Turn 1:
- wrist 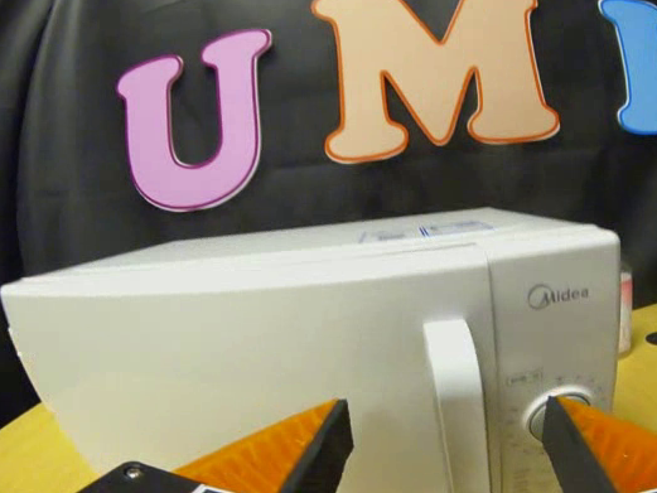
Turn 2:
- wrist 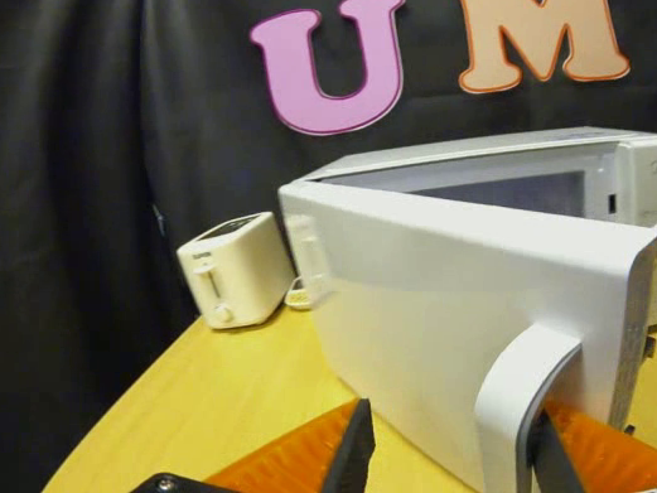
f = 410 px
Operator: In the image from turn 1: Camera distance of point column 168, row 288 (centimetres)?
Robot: 18.6 centimeters
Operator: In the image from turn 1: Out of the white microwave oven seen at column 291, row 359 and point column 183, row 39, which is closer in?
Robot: the white microwave oven seen at column 291, row 359
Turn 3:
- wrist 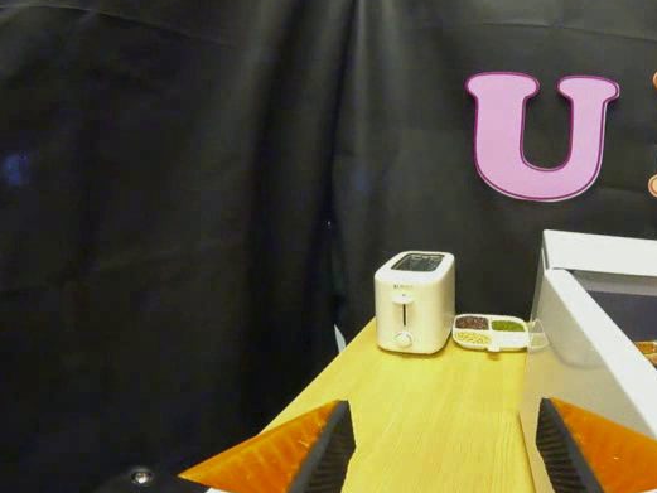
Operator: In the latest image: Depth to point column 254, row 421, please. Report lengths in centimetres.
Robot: 70.4 centimeters
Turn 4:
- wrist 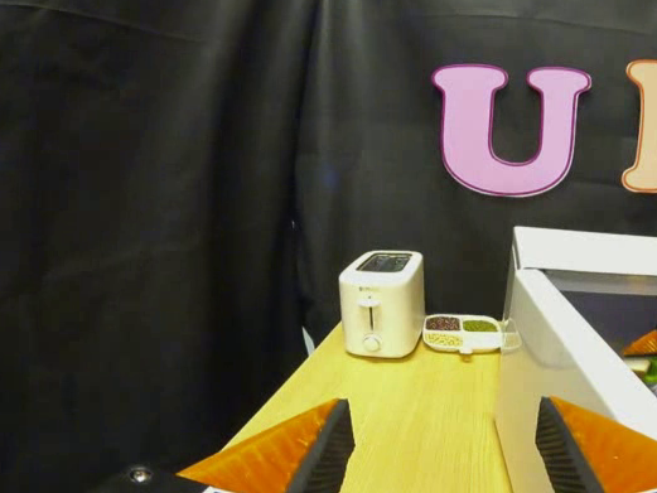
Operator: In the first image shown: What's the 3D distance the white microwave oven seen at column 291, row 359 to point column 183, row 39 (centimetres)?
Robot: 66.3 centimeters
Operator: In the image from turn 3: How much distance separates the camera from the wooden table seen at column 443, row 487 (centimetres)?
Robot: 35.7 centimeters
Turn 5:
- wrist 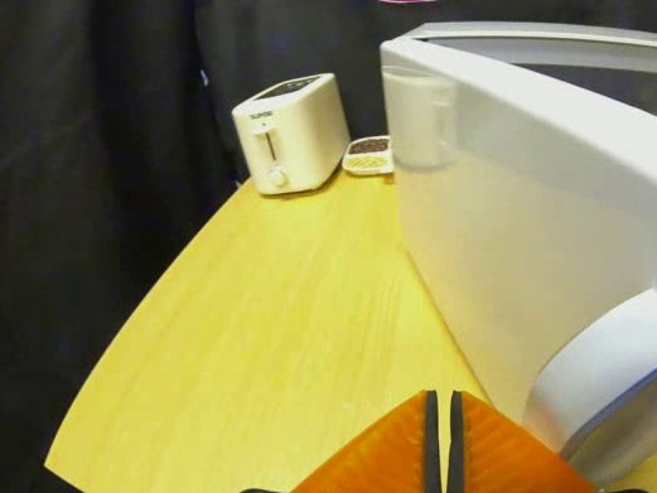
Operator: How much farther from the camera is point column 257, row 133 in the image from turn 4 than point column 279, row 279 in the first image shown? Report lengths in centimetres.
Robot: 55.6 centimeters
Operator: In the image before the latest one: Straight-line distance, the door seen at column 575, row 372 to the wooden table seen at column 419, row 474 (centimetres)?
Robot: 28.1 centimeters
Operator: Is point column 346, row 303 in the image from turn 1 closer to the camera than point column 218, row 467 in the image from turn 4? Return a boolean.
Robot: false
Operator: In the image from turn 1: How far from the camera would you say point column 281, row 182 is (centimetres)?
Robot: 60.0 centimeters
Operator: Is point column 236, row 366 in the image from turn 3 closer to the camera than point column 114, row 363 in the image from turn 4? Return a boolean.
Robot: false
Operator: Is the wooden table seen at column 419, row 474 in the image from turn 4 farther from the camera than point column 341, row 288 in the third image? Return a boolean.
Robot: false
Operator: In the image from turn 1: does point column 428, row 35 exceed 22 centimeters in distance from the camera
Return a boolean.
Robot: true
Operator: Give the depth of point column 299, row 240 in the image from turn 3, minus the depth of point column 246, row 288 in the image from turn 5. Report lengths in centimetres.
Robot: 36.4 centimeters
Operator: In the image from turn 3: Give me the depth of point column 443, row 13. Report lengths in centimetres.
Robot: 72.9 centimeters
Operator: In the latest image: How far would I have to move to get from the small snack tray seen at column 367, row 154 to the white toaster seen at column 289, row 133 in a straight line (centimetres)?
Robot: 14.0 centimeters
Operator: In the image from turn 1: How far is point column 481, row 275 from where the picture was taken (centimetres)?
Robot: 16.0 centimeters
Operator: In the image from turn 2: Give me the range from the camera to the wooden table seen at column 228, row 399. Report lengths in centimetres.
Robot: 44.0 centimeters
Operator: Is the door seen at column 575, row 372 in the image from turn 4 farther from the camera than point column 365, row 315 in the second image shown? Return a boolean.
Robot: false
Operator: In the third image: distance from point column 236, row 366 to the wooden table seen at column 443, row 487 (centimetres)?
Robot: 41.8 centimeters
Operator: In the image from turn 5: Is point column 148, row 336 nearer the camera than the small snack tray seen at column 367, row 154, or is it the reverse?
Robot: point column 148, row 336
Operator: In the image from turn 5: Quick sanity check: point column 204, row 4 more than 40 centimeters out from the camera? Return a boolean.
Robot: true
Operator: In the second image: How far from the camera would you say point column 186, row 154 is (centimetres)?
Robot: 80.9 centimeters
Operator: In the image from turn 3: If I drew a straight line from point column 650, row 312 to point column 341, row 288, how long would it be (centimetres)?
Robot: 67.0 centimeters
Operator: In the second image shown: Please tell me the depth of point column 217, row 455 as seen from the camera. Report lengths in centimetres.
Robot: 34.4 centimeters
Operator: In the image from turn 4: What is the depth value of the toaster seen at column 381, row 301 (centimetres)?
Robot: 61.9 centimeters
